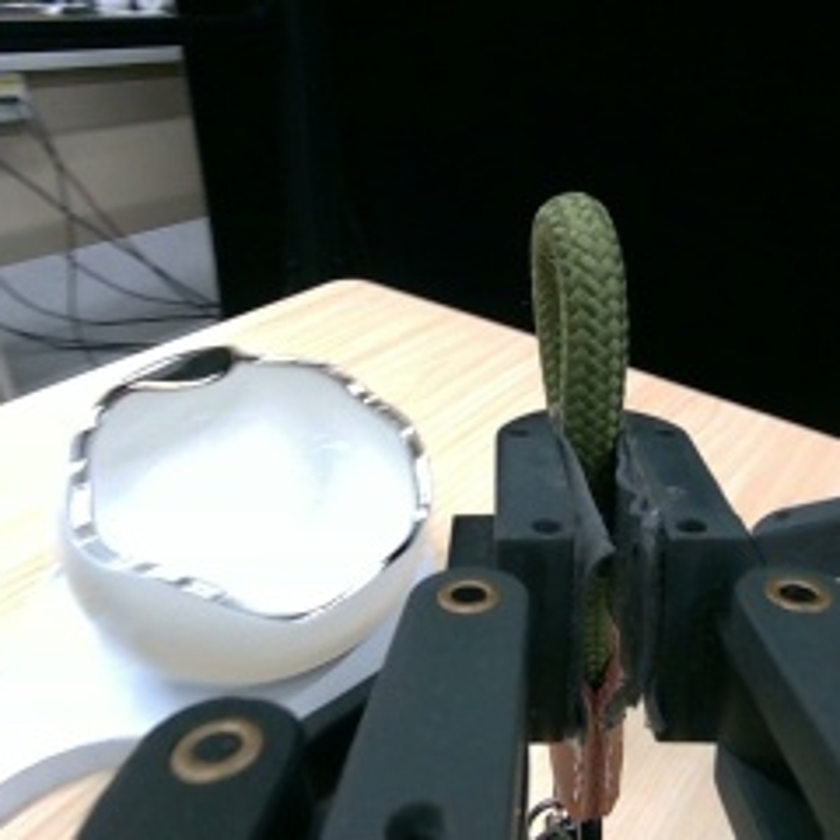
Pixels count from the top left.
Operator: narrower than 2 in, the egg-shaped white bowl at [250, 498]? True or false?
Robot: false
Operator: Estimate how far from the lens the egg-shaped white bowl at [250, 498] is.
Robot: 13 in
